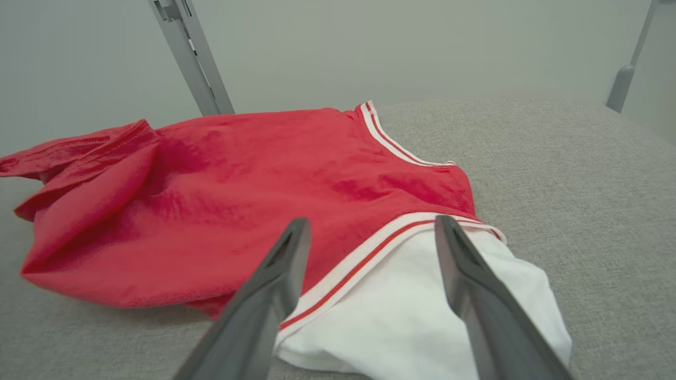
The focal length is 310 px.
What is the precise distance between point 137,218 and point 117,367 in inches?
4.23

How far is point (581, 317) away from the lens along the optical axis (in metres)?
0.15

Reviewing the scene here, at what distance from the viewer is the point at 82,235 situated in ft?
0.76

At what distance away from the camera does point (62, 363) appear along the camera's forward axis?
0.18m

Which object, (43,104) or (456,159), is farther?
(43,104)

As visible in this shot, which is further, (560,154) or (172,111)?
(172,111)

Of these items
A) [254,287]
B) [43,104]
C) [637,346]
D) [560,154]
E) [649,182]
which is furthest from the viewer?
[43,104]

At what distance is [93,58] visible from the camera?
0.67 m

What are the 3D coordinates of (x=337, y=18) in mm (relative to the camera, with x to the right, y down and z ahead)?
(-1, -347, 639)

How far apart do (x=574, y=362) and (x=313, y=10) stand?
2.232 feet

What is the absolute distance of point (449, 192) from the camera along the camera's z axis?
8.13 inches

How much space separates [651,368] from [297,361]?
164 mm

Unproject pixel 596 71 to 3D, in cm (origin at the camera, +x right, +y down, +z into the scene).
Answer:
(63.6, -29.4, 71.6)

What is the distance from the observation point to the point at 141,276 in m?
0.19

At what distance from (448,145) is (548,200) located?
0.10 metres

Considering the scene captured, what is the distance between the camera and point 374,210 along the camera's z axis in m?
0.19

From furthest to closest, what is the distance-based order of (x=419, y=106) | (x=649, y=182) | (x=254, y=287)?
(x=419, y=106)
(x=649, y=182)
(x=254, y=287)

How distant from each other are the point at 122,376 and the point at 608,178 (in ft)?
1.15

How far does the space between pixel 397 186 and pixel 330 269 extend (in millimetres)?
80

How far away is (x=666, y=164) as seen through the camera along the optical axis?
0.23 metres

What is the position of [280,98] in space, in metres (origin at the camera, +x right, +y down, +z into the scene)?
(-0.131, -0.210, 0.733)

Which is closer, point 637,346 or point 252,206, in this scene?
point 637,346

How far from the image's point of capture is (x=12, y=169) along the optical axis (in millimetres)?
264
